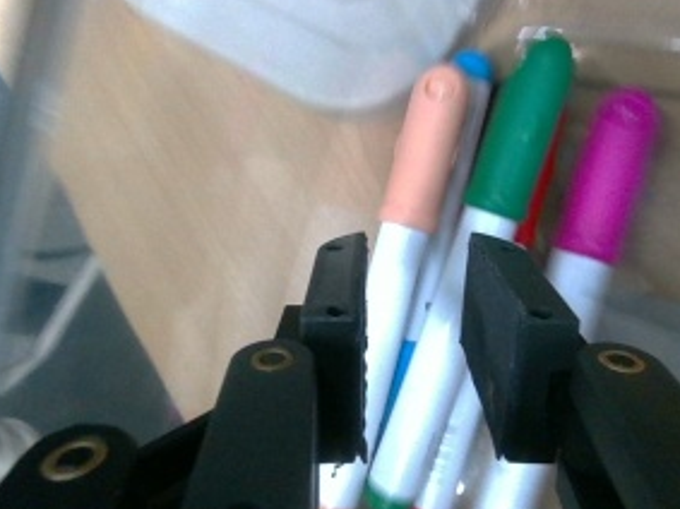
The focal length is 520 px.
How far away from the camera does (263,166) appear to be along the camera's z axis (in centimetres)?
20.1

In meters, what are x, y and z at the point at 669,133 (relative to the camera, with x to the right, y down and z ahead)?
(0.097, -0.036, 0.149)

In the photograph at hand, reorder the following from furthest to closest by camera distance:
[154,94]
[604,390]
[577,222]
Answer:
[154,94], [577,222], [604,390]

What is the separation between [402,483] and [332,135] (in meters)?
0.119

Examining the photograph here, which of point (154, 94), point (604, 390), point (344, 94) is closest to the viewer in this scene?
point (604, 390)

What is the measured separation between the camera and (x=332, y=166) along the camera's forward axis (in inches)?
7.48

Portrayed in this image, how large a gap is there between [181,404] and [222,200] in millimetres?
83

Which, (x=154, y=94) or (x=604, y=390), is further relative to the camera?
(x=154, y=94)

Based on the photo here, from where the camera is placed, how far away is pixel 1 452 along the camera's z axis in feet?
0.815

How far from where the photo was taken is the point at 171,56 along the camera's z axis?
8.64 inches

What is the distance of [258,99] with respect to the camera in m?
0.203

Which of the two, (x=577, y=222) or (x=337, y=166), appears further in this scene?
(x=337, y=166)

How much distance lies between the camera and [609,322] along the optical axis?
6.00 inches

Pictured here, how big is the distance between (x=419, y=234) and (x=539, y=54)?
6.1cm

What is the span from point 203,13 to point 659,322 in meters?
0.198

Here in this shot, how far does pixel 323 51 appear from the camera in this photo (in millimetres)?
187

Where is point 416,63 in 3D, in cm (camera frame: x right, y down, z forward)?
(2.6, -6.3, 17.2)

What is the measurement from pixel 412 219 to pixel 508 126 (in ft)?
0.125

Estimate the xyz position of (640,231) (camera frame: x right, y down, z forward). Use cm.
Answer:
(8.9, -0.7, 15.1)

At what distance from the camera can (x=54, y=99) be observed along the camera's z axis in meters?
0.245

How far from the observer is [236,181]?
205 mm

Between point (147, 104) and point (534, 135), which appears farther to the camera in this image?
point (147, 104)

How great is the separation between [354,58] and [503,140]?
0.215ft
